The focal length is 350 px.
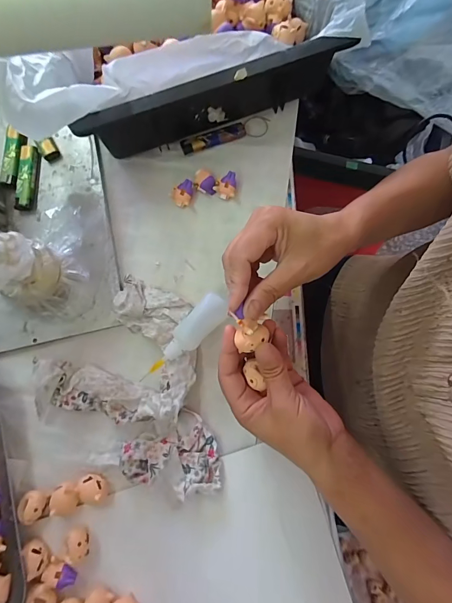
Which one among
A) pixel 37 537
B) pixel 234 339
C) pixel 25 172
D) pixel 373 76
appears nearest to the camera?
pixel 234 339

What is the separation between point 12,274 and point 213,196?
231 mm

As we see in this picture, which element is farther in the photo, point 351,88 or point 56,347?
point 351,88

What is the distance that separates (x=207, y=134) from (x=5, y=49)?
318mm

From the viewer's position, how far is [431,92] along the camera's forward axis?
588 mm

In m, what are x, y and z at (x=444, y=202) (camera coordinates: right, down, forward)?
(0.238, -0.108, 0.379)

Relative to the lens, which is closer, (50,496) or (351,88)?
(50,496)

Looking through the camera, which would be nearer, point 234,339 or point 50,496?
point 234,339

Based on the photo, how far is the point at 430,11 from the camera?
1.828 feet

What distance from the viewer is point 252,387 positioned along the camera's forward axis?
0.32 metres

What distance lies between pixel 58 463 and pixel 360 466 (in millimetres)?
301

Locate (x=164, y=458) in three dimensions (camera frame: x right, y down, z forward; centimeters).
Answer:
(-6.2, 15.5, 34.6)

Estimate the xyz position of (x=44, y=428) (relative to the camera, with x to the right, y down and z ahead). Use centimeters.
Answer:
(-19.5, 13.5, 37.2)

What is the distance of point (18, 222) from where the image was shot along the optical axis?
41.0cm

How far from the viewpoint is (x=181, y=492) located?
342 millimetres

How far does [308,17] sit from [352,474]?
0.49 m

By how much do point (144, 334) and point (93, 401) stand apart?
0.288 feet

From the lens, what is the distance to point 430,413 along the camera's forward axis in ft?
1.03

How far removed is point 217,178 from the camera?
0.41 metres

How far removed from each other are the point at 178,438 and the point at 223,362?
4.31 inches

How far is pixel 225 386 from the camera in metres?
0.31

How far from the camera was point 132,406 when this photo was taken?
0.37 meters

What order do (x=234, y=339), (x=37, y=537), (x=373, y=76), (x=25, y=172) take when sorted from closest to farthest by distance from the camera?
(x=234, y=339) → (x=37, y=537) → (x=25, y=172) → (x=373, y=76)
